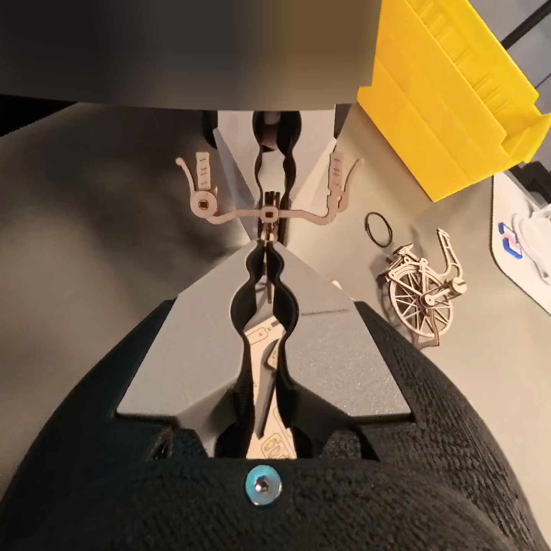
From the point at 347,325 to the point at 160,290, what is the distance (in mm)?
145

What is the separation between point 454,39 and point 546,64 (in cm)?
236.3

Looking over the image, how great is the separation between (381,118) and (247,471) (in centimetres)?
42.5

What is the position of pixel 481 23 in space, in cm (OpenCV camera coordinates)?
(27.9, -34.4, 42.4)

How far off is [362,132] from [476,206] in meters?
0.215

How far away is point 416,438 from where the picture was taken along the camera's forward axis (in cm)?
6.2

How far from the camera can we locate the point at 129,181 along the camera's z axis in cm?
21.1

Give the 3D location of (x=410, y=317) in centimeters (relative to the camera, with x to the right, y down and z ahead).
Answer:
(12.7, 3.9, 29.6)

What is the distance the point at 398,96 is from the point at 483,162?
12.0cm

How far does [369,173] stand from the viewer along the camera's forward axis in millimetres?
355

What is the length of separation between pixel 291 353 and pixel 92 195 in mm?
184

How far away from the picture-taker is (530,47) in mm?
1983

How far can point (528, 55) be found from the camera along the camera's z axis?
2.010 meters

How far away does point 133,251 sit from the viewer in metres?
0.197

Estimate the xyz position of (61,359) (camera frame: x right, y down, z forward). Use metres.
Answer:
(-0.113, 0.044, 0.160)

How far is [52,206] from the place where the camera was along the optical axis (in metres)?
0.182

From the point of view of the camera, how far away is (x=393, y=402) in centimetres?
6.8

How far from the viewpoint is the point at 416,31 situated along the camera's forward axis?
311 mm
